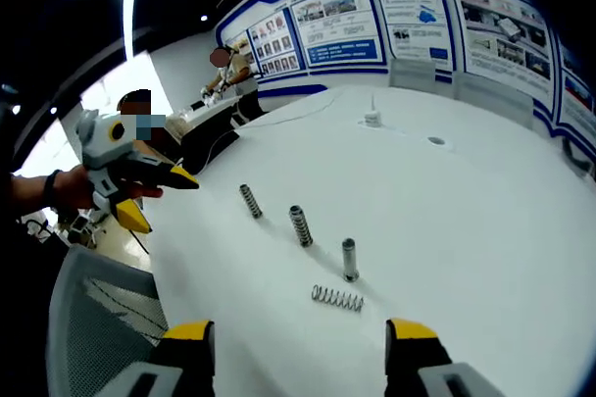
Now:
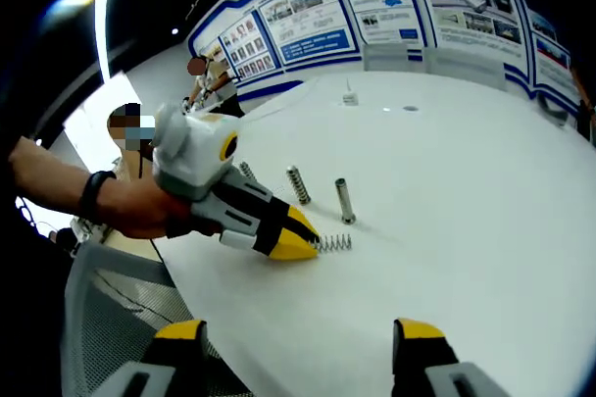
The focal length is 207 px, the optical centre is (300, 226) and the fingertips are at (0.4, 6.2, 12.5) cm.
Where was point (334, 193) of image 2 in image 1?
[339, 247]
